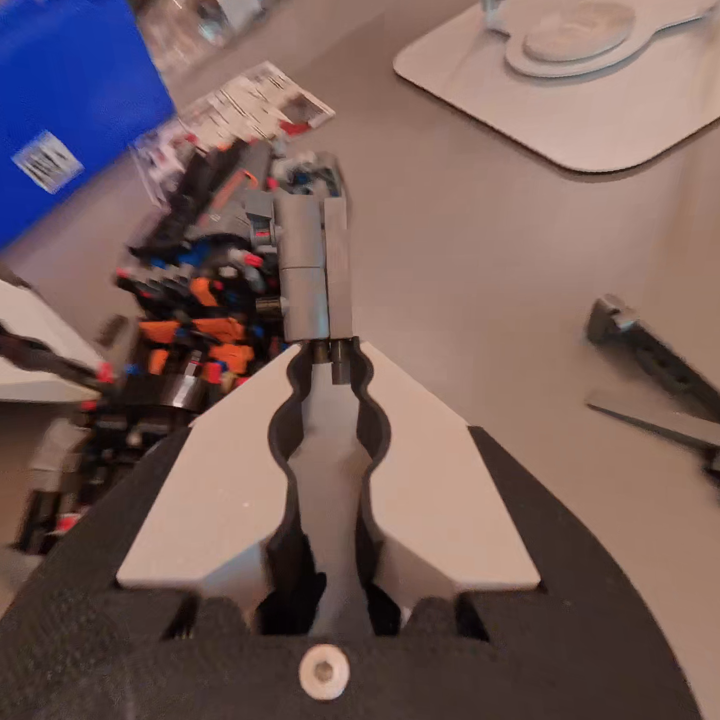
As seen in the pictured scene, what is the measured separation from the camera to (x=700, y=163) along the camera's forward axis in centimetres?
22.4

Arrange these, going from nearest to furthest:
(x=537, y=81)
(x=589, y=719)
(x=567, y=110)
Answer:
(x=589, y=719) → (x=567, y=110) → (x=537, y=81)

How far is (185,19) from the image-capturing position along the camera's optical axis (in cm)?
44.3

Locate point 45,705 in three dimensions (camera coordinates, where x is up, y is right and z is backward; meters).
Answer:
(-0.041, -0.038, -0.044)

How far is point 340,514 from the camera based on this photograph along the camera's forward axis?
16.9 centimetres

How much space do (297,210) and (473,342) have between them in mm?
105

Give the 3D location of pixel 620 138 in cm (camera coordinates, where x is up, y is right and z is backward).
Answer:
(11.6, 13.6, -24.3)

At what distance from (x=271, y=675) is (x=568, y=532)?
0.175 ft

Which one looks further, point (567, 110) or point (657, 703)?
point (567, 110)

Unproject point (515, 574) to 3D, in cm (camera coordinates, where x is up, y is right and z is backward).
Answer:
(-3.4, 2.4, -6.4)

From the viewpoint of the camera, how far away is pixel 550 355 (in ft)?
0.61

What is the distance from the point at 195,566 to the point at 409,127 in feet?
1.03

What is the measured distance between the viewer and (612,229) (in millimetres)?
216

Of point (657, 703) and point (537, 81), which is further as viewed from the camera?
point (537, 81)

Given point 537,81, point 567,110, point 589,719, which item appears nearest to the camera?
point 589,719

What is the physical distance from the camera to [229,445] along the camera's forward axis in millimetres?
86

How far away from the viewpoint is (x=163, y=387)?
0.17 meters

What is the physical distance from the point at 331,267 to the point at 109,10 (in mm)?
376

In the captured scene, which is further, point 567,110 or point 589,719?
point 567,110

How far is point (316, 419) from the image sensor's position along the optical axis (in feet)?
0.65

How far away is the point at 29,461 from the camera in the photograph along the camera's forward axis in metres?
0.23

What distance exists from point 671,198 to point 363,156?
181 millimetres

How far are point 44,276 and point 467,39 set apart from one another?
382mm
